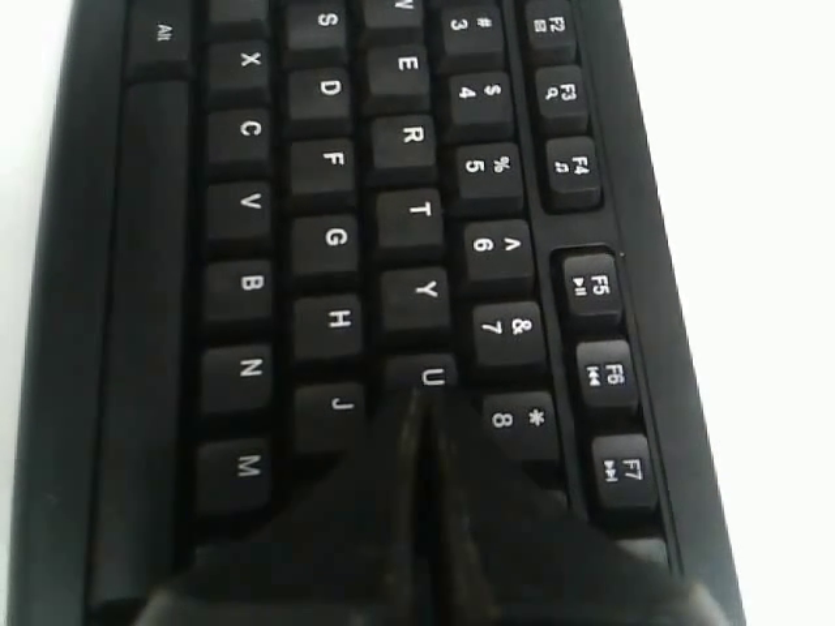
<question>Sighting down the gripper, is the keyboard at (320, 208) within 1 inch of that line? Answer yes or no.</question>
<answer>no</answer>
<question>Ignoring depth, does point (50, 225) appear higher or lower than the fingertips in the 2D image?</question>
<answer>higher</answer>
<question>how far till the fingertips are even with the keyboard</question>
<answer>1.6 inches</answer>
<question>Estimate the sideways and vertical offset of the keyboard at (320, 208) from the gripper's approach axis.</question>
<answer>left by 0.9 inches and up by 1.6 inches</answer>
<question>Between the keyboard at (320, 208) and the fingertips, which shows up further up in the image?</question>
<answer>the keyboard at (320, 208)</answer>
